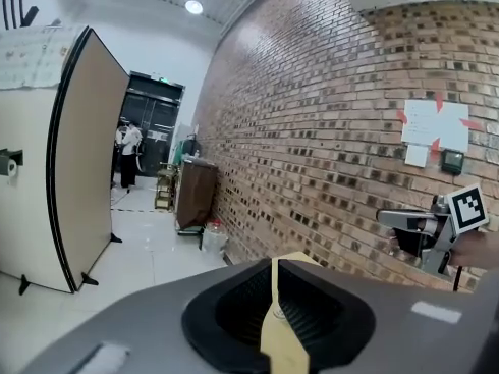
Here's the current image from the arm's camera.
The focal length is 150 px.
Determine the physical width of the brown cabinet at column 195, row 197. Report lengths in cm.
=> around 47.7cm
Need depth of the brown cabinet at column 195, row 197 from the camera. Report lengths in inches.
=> around 69.8in
